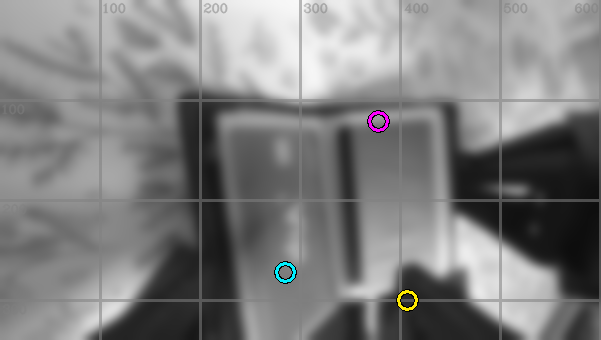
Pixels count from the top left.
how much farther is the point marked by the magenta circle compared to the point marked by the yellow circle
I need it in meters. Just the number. 0.071
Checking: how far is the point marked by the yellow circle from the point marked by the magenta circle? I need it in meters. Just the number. 0.093
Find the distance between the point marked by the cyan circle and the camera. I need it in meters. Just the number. 0.126
